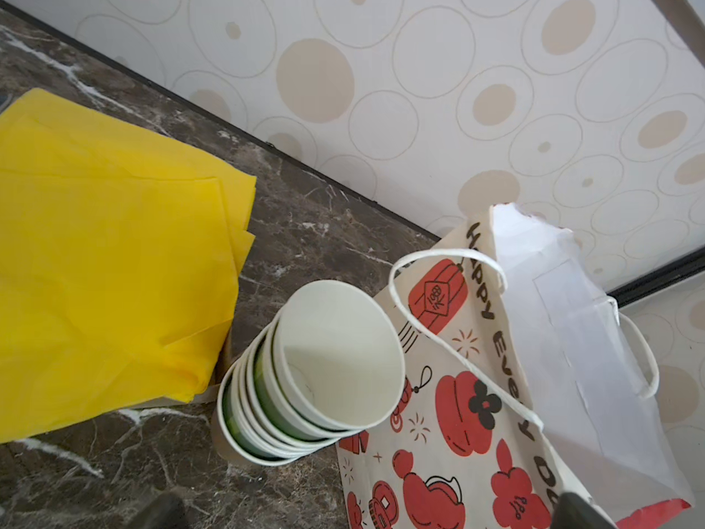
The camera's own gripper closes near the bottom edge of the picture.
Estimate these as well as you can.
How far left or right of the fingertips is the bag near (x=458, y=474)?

0.067 metres to the right

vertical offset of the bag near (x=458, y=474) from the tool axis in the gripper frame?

0.139 metres down

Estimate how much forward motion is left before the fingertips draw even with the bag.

0.128 metres

